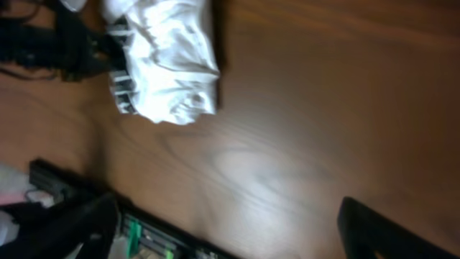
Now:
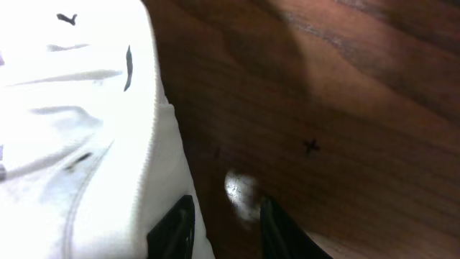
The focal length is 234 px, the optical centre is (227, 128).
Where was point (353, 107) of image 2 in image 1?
[243, 19]
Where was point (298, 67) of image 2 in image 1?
[230, 12]
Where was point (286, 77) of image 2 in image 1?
[227, 15]
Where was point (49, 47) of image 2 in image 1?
[161, 22]
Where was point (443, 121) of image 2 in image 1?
[262, 17]
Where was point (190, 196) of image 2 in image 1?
on the gripper
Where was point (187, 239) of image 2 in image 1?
on the gripper
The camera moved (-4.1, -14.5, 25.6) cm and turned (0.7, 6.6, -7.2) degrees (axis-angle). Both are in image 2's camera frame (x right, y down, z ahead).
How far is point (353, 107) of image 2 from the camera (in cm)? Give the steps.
Same point in image 1: (243, 19)
Lens distortion: small
Corrected for the turn = (243, 19) rotated by (-0.7, -6.6, 7.2) degrees = (229, 24)
Disparity in x = 229 - 353 = -124 px
Pixels from centre = 229 - 227 = 2 px
Depth = (focal length * move right - pixels from centre * move ahead) / disparity = (234 * (-4.1) - 2 * 25.6) / (-124) = (-959.4 - 51.2) / (-124) = -1010.6 / (-124) = 8.2 cm
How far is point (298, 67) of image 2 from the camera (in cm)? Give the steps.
Same point in image 1: (230, 12)
Lens distortion: small
Corrected for the turn = (230, 12) rotated by (-0.7, -6.6, 7.2) degrees = (217, 15)
Disparity in x = 217 - 298 = -81 px
Pixels from centre = 217 - 227 = -10 px
Depth = (focal length * move right - pixels from centre * move ahead) / disparity = (234 * (-4.1) - (-10) * 25.6) / (-81) = (-959.4 - (-256)) / (-81) = -703.4 / (-81) = 8.7 cm
